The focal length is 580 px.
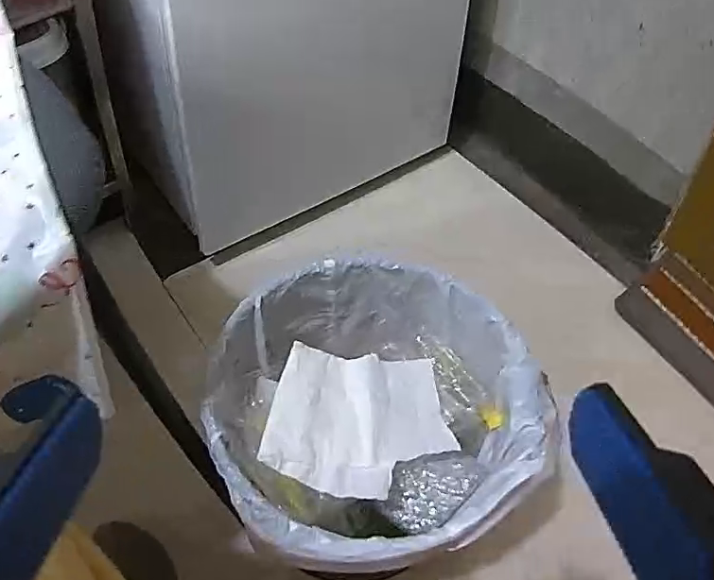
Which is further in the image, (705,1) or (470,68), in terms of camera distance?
(470,68)

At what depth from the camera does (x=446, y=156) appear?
106.5 centimetres

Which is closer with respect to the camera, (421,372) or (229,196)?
(421,372)

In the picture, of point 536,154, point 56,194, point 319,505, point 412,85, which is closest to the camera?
point 56,194

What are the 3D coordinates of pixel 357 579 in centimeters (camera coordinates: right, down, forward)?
(0.4, 31.6, 58.1)

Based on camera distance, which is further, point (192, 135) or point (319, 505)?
point (192, 135)

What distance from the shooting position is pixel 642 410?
0.749 meters

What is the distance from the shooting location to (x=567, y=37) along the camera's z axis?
82.0 centimetres

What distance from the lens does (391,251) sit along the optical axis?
91.0 centimetres

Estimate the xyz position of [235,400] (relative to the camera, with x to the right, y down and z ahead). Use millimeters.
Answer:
(-96, 89, 456)

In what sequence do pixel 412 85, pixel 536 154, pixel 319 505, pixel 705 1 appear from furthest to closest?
pixel 536 154, pixel 412 85, pixel 705 1, pixel 319 505

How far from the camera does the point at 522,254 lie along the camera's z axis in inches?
36.35

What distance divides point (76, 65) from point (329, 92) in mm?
362

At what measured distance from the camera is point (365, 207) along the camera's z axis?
0.968 metres

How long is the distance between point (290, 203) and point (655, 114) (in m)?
0.580

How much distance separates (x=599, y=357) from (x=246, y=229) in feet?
1.830

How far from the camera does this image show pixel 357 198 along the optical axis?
3.207 feet

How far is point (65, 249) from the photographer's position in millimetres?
271

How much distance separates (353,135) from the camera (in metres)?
0.872

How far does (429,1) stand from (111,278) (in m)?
0.638

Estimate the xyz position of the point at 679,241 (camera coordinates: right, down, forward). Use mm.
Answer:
(496, -65, 799)

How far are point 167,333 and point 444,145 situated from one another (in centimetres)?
60.0

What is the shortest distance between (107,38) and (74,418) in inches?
32.37
